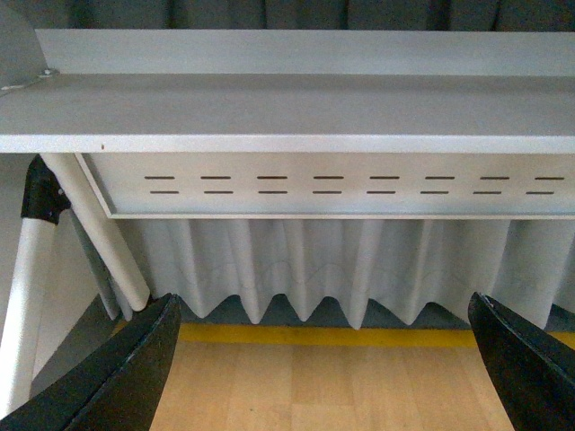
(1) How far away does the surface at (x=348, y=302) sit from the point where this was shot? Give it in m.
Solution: 0.77 m.
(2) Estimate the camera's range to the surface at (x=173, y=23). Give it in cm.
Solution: Its depth is about 51 cm.
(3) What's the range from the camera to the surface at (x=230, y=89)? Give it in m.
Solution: 0.47 m.
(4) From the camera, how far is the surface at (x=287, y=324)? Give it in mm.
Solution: The camera is 829 mm from the surface at (x=287, y=324).
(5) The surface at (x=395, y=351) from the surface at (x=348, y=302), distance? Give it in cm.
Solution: Best guess: 15 cm.
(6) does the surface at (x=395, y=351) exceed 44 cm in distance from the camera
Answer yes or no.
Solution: Yes.
